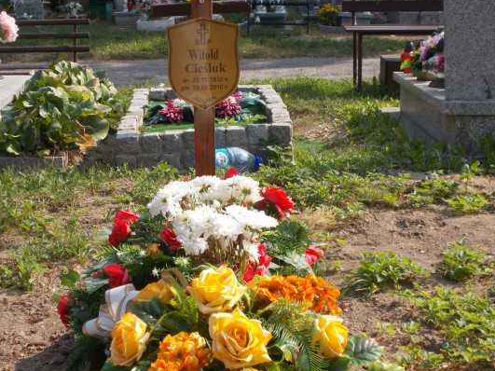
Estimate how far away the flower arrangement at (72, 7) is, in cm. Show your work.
Opposite edges: (64, 6), (82, 7)
Real size ≈ 24.6 cm
Size in the image = √((82 − 64)² + (7 − 6)²) = 18 px
Focal length ≈ 1000 px
Distance = focal length × real size ÷ size in the image = 1000 × 24.6 ÷ 18 = 1366.7 cm
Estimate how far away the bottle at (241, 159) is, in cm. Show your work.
Opposite edges: (215, 155), (262, 162)
Real size ≈ 23.3 cm
Size in the image = √((262 − 215)² + (162 − 155)²) = 48 px
Distance = focal length × real size ÷ size in the image = 1000 × 23.3 ÷ 48 = 485.4 cm
